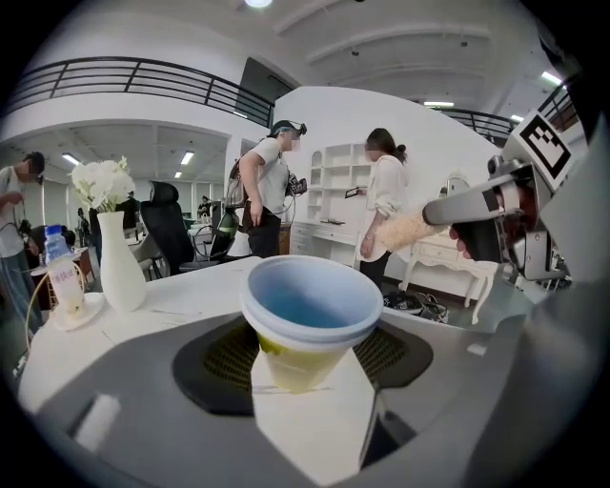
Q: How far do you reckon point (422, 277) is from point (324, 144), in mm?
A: 2595 mm.
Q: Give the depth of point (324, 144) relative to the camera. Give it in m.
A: 2.205 m.
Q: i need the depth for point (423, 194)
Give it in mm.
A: 1464 mm.
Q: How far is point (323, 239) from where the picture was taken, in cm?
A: 215.1 cm.
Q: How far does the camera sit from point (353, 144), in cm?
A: 169.8 cm.
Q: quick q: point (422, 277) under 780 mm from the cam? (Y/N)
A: N.
